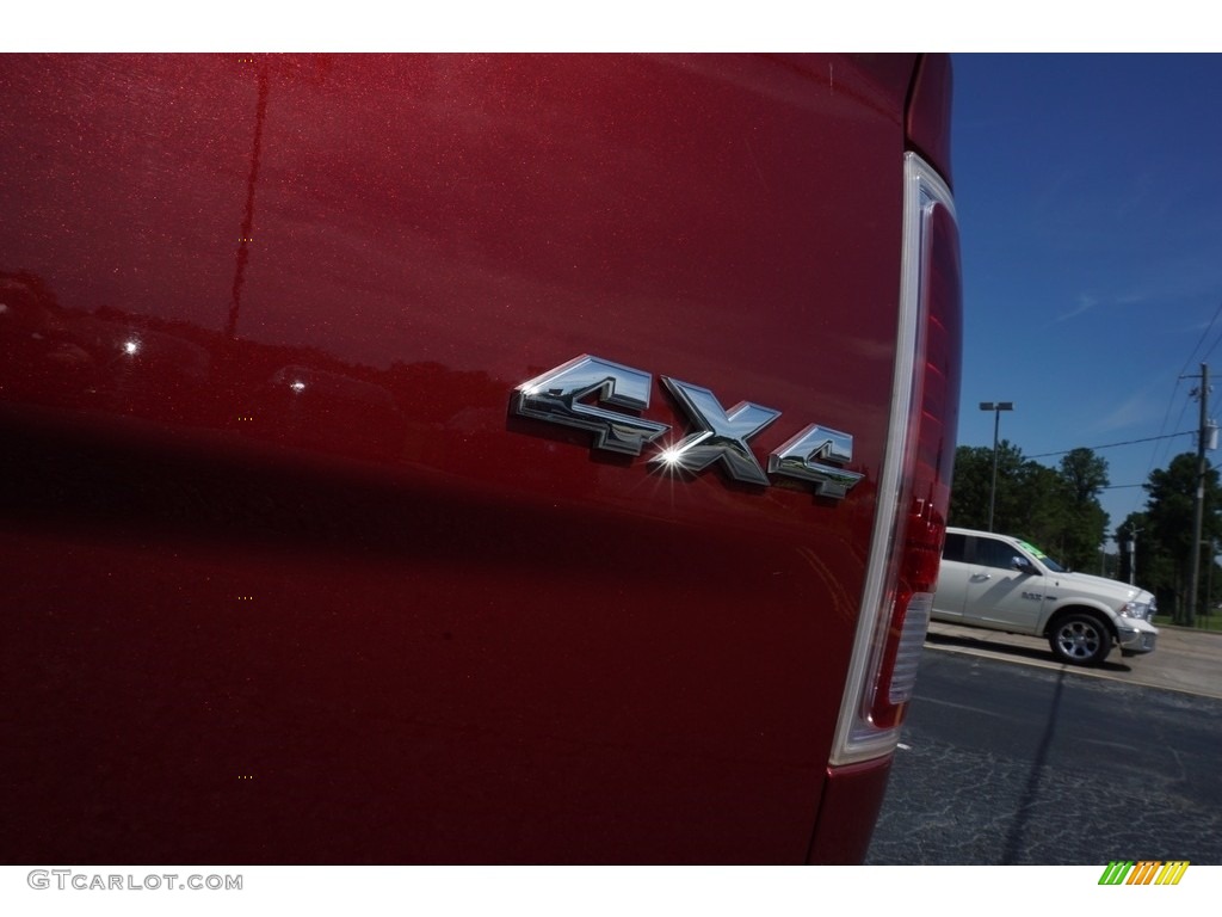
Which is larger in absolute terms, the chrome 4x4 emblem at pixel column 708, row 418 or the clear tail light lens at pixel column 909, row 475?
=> clear tail light lens
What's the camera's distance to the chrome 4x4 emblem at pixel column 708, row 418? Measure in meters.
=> 0.778
